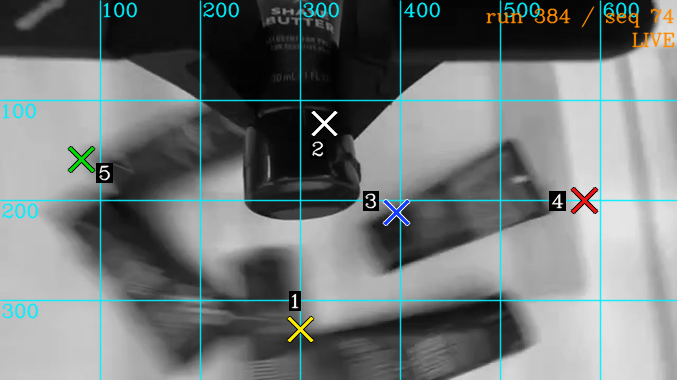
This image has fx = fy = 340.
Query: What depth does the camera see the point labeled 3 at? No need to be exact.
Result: roughly 175 mm
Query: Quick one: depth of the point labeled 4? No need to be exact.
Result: roughly 190 mm
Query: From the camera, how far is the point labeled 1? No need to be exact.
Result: roughly 182 mm
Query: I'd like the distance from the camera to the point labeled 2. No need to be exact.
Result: roughly 78 mm
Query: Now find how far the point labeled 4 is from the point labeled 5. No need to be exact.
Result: roughly 283 mm
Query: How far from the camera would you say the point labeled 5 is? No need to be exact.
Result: roughly 192 mm
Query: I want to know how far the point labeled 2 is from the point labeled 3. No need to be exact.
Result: roughly 106 mm
